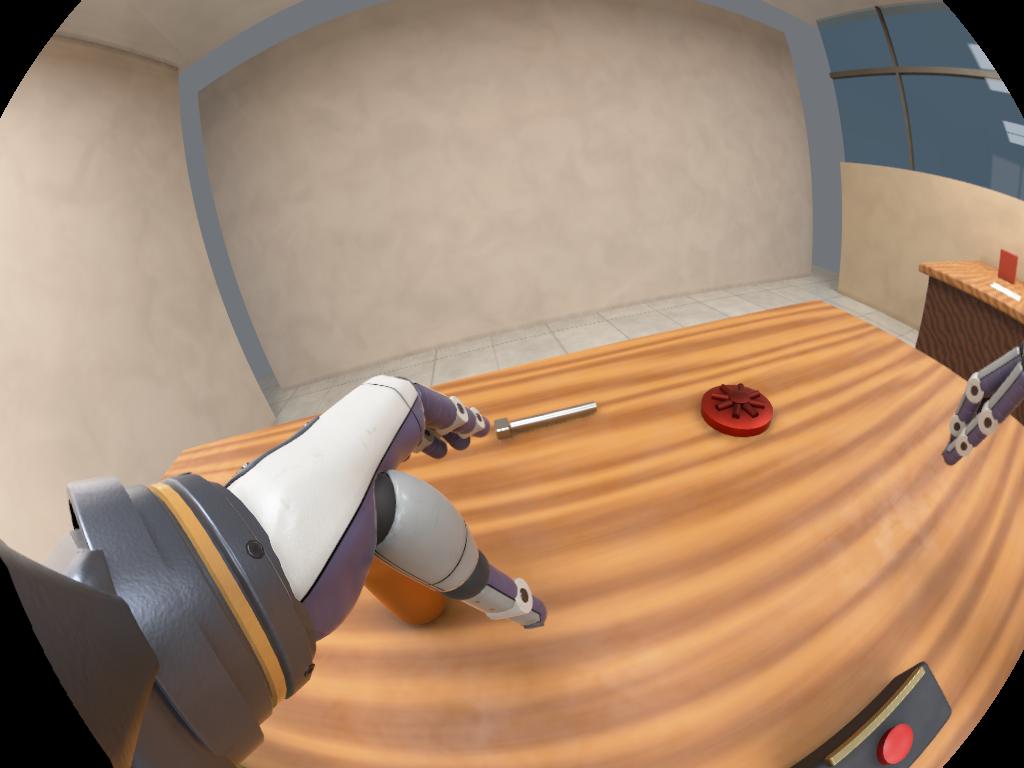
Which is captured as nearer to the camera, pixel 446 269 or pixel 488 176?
pixel 488 176

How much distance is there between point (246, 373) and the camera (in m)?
2.142

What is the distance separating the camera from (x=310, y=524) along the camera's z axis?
2.47 inches

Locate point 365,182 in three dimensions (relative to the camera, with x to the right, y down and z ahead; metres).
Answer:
(-1.172, -1.613, 2.290)

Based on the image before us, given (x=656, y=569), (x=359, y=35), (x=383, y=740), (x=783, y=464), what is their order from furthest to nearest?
(x=359, y=35) → (x=783, y=464) → (x=656, y=569) → (x=383, y=740)

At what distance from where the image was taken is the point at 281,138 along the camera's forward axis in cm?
193.8

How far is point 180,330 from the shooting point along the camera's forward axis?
1.465 m

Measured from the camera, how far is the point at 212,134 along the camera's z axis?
1.705 m

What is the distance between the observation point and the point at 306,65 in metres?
1.651

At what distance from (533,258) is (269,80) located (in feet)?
9.771

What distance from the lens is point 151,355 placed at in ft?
3.944

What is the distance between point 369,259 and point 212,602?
2.999 metres

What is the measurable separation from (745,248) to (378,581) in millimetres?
4108

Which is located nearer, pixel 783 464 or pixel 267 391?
pixel 783 464

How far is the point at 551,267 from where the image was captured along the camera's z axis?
9.361 ft

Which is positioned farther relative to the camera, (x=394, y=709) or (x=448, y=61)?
(x=448, y=61)

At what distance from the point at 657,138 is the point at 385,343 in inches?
121.91

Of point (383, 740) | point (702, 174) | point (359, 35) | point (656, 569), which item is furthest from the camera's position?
point (702, 174)

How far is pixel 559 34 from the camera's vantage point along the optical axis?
72.44 inches

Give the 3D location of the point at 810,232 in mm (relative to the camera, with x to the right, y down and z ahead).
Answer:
(3731, -1893, 2913)

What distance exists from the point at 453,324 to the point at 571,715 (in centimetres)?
296.9

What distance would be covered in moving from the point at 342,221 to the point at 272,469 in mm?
3011

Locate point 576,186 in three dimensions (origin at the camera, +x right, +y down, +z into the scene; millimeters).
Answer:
(537, -1644, 2542)
